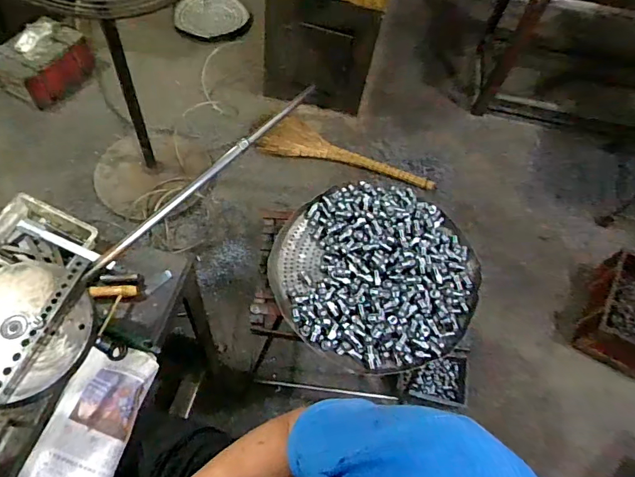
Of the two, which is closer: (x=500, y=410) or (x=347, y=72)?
(x=500, y=410)

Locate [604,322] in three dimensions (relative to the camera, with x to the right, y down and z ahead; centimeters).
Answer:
(94.5, 27.9, 155.4)

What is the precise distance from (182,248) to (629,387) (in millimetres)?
1633

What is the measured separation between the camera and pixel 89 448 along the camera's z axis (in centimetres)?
58.9

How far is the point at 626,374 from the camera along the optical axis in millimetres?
1586

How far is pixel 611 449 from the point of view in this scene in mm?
1455

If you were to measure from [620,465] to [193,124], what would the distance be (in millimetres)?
1902

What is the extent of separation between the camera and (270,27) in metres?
1.857

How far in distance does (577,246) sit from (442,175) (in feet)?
1.946

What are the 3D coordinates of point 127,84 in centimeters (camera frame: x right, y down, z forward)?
(-60.9, -49.2, 136.7)

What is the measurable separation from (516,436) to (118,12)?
163.0 centimetres

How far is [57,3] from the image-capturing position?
962 mm

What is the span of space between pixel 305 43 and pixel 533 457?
1.702 meters

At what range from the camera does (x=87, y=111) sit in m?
1.922

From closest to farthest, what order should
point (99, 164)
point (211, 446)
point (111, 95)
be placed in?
point (211, 446) → point (99, 164) → point (111, 95)

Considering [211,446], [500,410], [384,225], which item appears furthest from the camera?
[500,410]

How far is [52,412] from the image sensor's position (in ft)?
1.958

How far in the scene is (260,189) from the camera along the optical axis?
1871 mm

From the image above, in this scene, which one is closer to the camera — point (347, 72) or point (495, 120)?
point (347, 72)

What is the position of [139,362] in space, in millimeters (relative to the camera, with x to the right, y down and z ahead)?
(-278, 194, 666)

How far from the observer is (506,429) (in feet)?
4.686

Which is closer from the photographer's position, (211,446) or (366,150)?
(211,446)

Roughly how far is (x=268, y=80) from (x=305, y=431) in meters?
1.877
